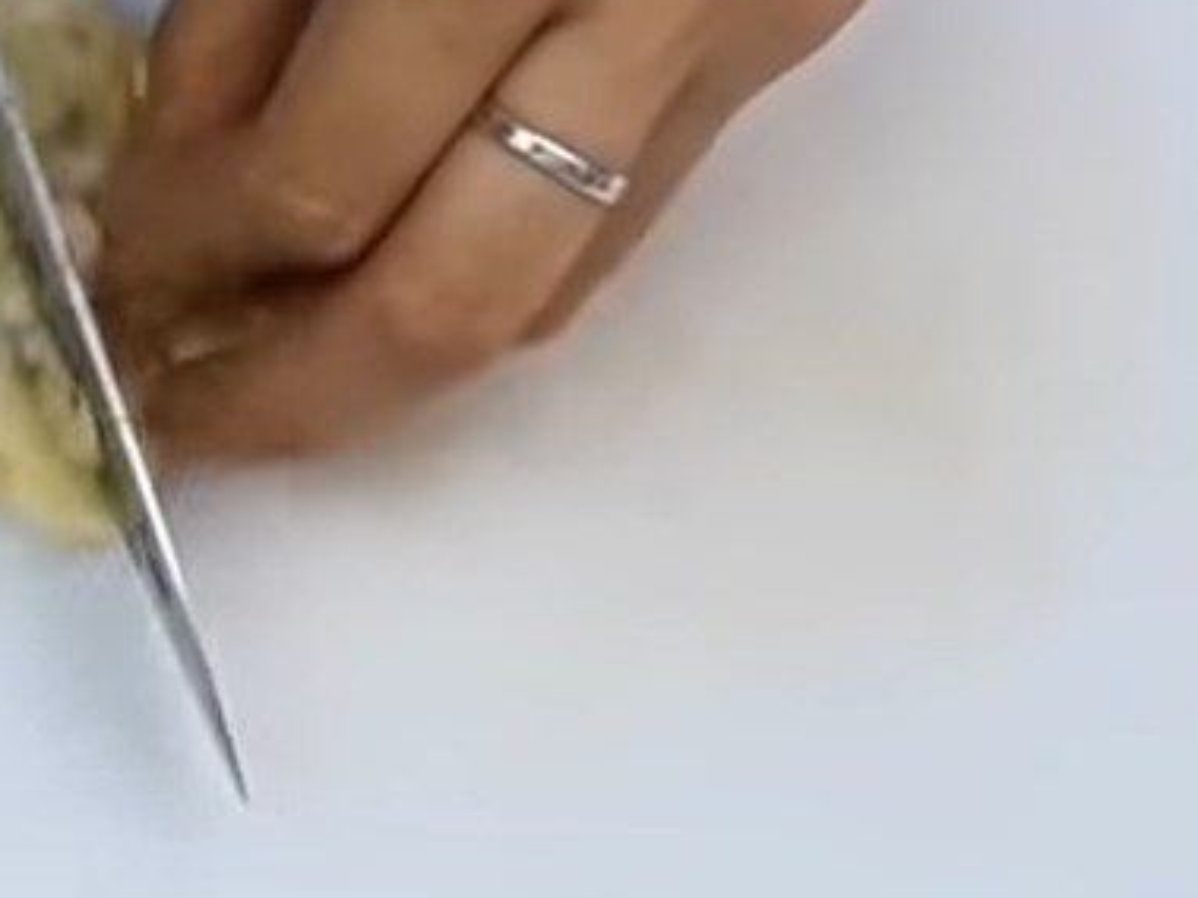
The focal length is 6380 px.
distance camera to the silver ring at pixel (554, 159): 0.709 meters
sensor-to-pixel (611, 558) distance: 0.764 meters
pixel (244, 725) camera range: 0.757 meters
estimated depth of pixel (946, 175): 0.781 meters
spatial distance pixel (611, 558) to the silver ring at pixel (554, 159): 0.069 meters
